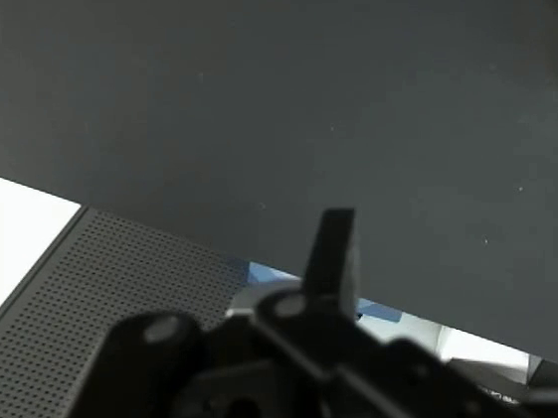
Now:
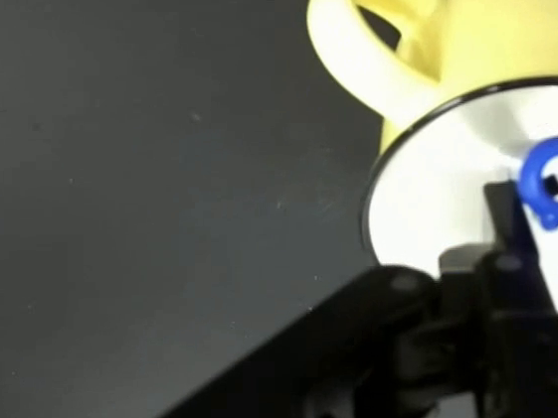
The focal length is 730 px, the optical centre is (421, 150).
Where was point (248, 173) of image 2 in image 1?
[510, 100]
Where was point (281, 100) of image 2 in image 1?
[541, 61]
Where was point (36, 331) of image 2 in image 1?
[353, 185]
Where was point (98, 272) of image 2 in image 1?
[405, 151]
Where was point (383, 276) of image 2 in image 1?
on the gripper
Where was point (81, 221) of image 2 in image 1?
[407, 119]
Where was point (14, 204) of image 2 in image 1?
[374, 104]
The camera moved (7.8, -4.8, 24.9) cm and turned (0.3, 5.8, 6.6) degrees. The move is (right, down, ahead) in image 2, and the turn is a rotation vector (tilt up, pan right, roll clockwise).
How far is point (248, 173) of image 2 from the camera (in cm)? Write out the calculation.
Same point in image 1: (510, 100)
Lens distortion: small
With the camera's turn undone = (510, 100) rotated by (-0.3, -5.8, -6.6) degrees = (430, 99)
Shift in x = 430 − 248 = 182 px
Pixels from centre = 430 − 421 = 9 px
Depth = (focal length × move right − pixels from centre × move ahead) ÷ shift = (730 × 7.8 − 9 × 24.9) ÷ 182 = (5694 − 224.1) ÷ 182 = 5469.9 ÷ 182 = 30.1 cm
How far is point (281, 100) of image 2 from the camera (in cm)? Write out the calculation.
Same point in image 1: (541, 61)
Lens distortion: small
With the camera's turn undone = (541, 61) rotated by (-0.3, -5.8, -6.6) degrees = (456, 57)
Shift in x = 456 − 281 = 175 px
Pixels from centre = 456 − 421 = 35 px
Depth = (focal length × move right − pixels from centre × move ahead) ÷ shift = (730 × 7.8 − 35 × 24.9) ÷ 175 = (5694 − 871.5) ÷ 175 = 4822.5 ÷ 175 = 27.6 cm
